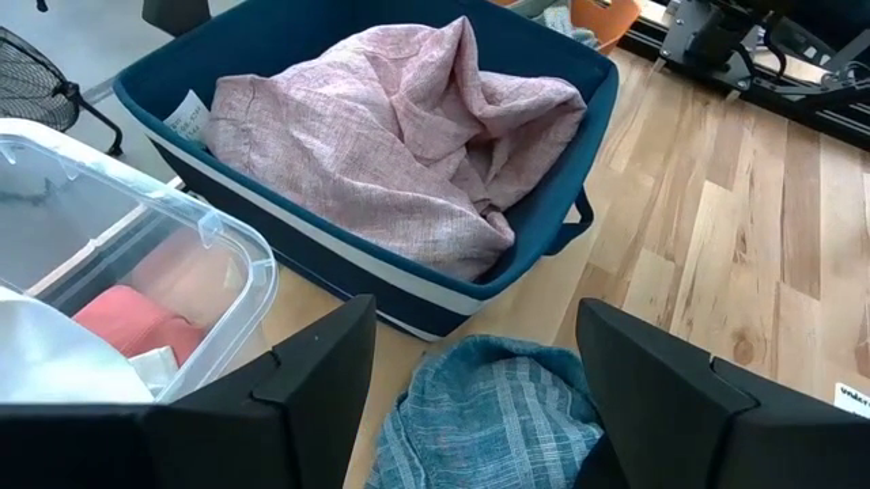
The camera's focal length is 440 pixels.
What lateral correction lines the TCP up with the small white paper tag at (844, 393), in metres? Answer: 0.343 right
Measured only along the gripper's pointing direction, how far away from the fingertips is the small white paper tag at (844, 393), in metres? Just the number. Answer: 0.219
Based on the wrist camera, what up or down move of the end effector aligns it with the small white paper tag at (844, 393), in metres? Answer: 0.191 down
